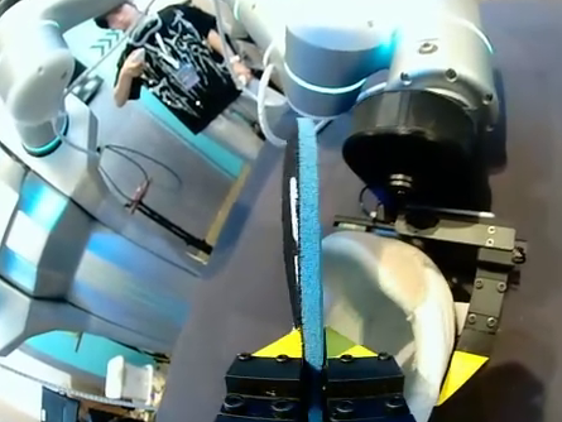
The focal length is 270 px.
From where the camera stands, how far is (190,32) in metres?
1.051

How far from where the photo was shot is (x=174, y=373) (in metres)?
0.340

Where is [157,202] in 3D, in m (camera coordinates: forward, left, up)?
(2.139, 1.079, 0.086)

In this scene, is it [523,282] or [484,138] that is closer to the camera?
[523,282]

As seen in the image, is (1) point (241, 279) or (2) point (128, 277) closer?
(1) point (241, 279)

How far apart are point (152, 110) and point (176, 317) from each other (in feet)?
6.573

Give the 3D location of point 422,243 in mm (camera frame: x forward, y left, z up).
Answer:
(140, -83, -18)

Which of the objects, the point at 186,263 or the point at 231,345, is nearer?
the point at 231,345

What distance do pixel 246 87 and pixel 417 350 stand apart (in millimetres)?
1287

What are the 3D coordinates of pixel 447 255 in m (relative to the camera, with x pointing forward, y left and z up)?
(0.135, -0.099, -0.026)

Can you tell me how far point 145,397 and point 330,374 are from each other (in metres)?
2.025

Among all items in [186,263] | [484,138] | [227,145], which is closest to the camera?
[484,138]

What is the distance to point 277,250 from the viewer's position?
12.77 inches

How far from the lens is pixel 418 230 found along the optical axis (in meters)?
0.140

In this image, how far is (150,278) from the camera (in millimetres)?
634

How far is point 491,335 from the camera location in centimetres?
9.4

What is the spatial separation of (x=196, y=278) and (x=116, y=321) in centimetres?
28.7

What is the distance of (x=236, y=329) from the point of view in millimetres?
299

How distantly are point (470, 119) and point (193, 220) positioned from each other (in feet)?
7.904

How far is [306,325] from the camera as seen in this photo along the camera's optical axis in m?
0.083

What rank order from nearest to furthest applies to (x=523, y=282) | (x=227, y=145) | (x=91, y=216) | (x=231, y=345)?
(x=523, y=282) < (x=231, y=345) < (x=91, y=216) < (x=227, y=145)

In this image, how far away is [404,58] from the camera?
16.3cm

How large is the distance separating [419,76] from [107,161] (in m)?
2.320
